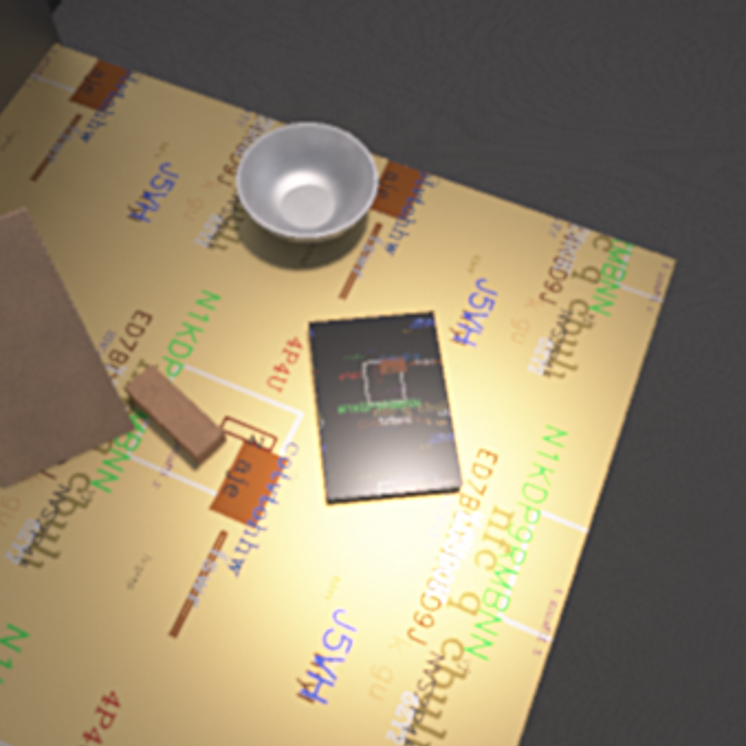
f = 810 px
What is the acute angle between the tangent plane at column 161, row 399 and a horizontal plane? 1°
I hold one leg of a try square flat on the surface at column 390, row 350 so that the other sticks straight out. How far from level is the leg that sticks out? 90°
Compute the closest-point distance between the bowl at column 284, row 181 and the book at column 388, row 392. 0.09 m
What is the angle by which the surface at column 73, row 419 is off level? 62°
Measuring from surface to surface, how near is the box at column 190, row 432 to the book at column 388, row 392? 0.09 m
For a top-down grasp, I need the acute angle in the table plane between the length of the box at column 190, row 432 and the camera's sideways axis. 42°
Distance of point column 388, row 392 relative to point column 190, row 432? 0.20 m
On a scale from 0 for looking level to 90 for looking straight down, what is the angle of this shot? 64°
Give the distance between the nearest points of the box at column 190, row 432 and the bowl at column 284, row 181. 0.19 m
